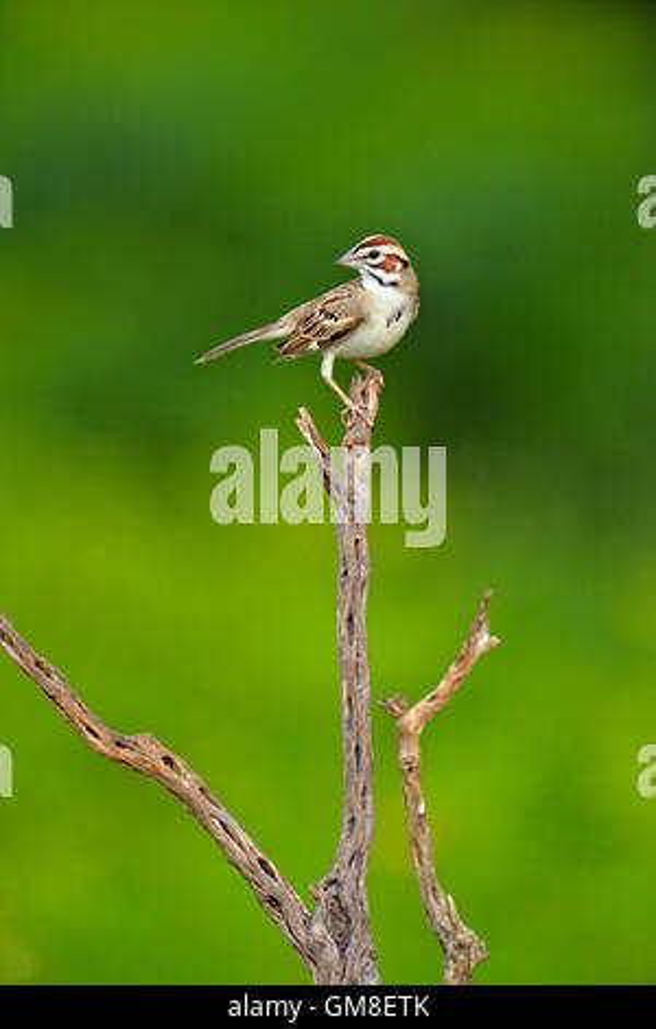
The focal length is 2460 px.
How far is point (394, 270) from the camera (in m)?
1.487
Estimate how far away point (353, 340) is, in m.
1.518
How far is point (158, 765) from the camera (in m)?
1.361
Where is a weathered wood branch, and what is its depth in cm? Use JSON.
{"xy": [355, 686], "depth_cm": 136.2}
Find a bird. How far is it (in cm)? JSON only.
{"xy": [346, 314], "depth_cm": 150.8}
